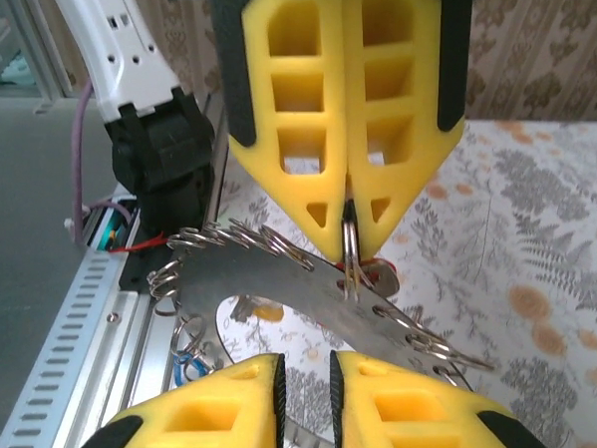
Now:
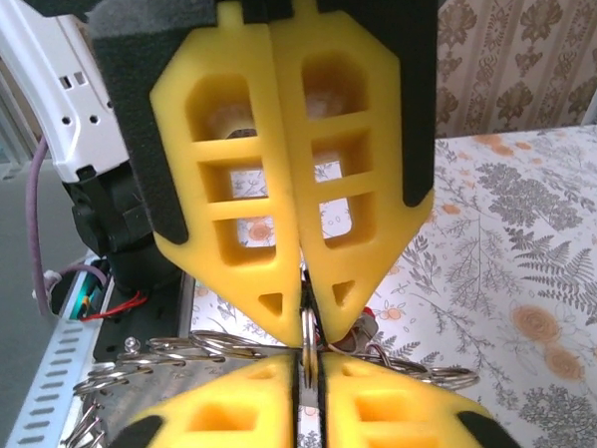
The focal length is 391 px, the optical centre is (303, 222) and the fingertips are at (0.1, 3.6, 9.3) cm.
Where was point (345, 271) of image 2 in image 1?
[383, 188]
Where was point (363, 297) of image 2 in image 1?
[395, 217]
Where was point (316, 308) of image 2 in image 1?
[355, 221]
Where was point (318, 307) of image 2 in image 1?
[357, 220]
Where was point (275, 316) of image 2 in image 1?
[319, 226]
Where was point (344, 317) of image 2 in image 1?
[378, 233]
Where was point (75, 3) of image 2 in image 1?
out of view
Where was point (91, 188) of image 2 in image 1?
[132, 126]
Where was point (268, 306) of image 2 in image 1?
[314, 216]
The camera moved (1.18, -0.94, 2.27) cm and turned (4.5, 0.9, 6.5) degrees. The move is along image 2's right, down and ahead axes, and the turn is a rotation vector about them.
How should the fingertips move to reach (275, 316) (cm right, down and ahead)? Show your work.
Same point in image 1: (319, 226)
Lens distortion: small
Without the rotation = (319, 226) rotated by (-4.5, -0.9, -6.5) degrees = (315, 255)
Parallax in y = 255 − 316 = -61 px
Pixels from centre = 255 − 222 = 33 px
Depth = (focal length × move down − pixels from centre × move ahead) ÷ parallax = (391 × (-0.94) − 33 × 2.27) ÷ (-61) = (-367.54 − 74.91) ÷ (-61) = -442.45 ÷ (-61) = 7.3 cm
Right of the camera = (x − centre x) × depth ÷ focal length = (275 − 303) × 7.3 ÷ 391 = -0.5 cm
Down from the camera = (y − centre y) × depth ÷ focal length = (316 − 222) × 7.3 ÷ 391 = 1.8 cm
Offset = (right, down, depth) − fingertips = (-0.5, 1.8, 7.3) − (0.1, 3.6, 9.3) = (-0.6, -1.8, -2.0) cm
Between the fingers? no
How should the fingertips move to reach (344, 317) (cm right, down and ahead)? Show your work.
Same point in image 1: (378, 233)
Lens distortion: small
Without the rotation = (378, 233) rotated by (-4.5, -0.9, -6.5) degrees = (374, 255)
Parallax in y = 255 − 317 = -62 px
Pixels from centre = 255 − 222 = 33 px
Depth = (focal length × move down − pixels from centre × move ahead) ÷ parallax = (391 × (-0.94) − 33 × 2.27) ÷ (-62) = (-367.54 − 74.91) ÷ (-62) = -442.45 ÷ (-62) = 7.1 cm
Right of the camera = (x − centre x) × depth ÷ focal length = (344 − 303) × 7.1 ÷ 391 = 0.7 cm
Down from the camera = (y − centre y) × depth ÷ focal length = (317 − 222) × 7.1 ÷ 391 = 1.7 cm
Offset = (right, down, depth) − fingertips = (0.7, 1.7, 7.1) − (0.1, 3.6, 9.3) = (0.6, -1.9, -2.2) cm
Between the fingers? no
